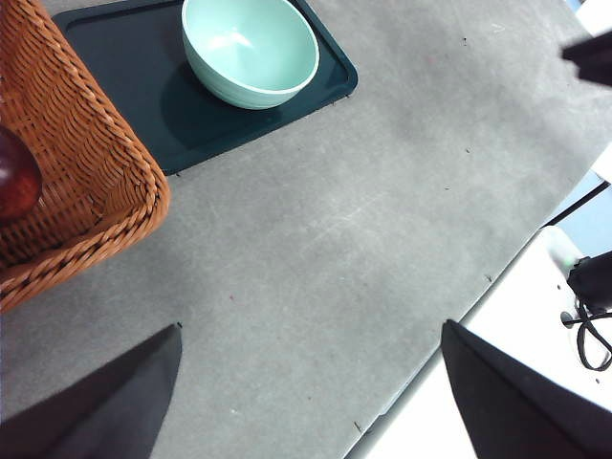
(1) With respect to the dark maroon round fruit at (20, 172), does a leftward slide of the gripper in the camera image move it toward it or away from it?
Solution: Toward it
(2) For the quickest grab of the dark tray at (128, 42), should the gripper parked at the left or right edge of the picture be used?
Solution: Left
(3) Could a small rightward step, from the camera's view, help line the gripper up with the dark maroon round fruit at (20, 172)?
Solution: No
